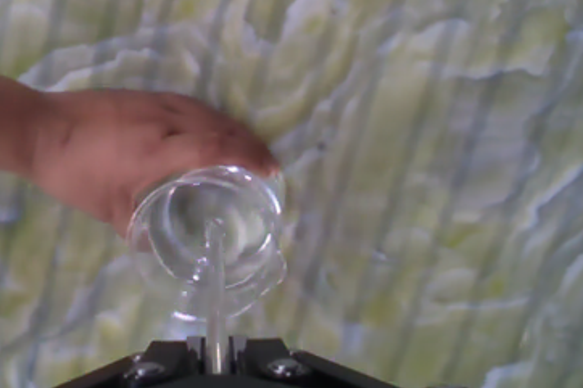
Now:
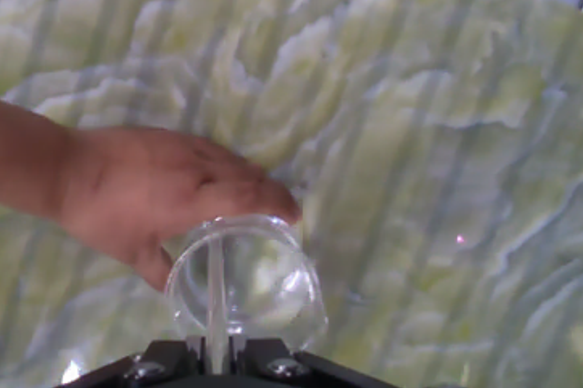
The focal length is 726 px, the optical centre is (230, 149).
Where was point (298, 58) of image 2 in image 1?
[308, 17]
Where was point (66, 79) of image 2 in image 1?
[84, 53]
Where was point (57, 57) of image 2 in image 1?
[73, 31]
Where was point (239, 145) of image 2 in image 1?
[254, 109]
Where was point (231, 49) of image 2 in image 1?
[239, 12]
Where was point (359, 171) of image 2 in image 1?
[377, 128]
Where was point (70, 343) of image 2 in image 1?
[107, 307]
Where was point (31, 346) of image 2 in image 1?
[69, 310]
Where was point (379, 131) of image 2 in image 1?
[395, 86]
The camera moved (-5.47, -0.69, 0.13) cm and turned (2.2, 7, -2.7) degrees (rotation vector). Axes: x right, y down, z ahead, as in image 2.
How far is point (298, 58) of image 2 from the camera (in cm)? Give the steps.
Match in image 1: (308, 17)
Lens distortion: small
With the camera's turn undone = (308, 17) rotated by (-2.2, -7, 2.7) degrees = (224, 48)
Disparity in x = 224 - 298 = -74 px
Pixels from centre = 224 - 230 = -6 px
Depth = (focal length * move right - pixels from centre * move ahead) / disparity = (726 * (-5.47) - (-6) * 0.13) / (-74) = (-3971.22 - (-0.78)) / (-74) = -3970.44 / (-74) = 53.7 cm
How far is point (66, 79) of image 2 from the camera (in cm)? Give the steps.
Match in image 1: (84, 53)
Lens distortion: small
With the camera's turn undone = (84, 53) rotated by (-2.2, -7, 2.7) degrees = (-6, 70)
Disparity in x = -6 - 66 = -72 px
Pixels from centre = -6 - 230 = -236 px
Depth = (focal length * move right - pixels from centre * move ahead) / disparity = (726 * (-5.47) - (-236) * 0.13) / (-72) = (-3971.22 - (-30.68)) / (-72) = -3940.54 / (-72) = 54.7 cm
